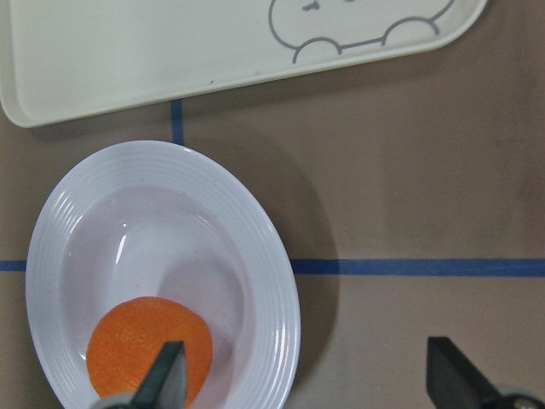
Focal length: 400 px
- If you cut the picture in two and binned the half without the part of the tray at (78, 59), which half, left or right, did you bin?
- right
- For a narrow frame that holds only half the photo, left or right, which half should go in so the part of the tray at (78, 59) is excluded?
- right
